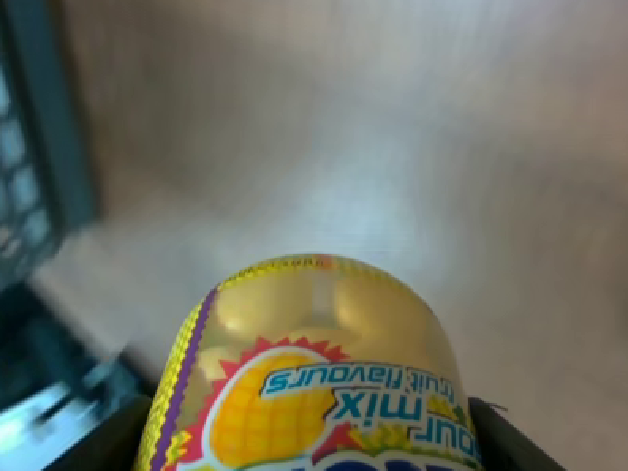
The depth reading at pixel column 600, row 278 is 167 millimeters.
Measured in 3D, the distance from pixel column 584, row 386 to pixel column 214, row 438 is 164 millimeters.
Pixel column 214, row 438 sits 70 millimeters from the camera.
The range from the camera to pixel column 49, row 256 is 421 millimeters.
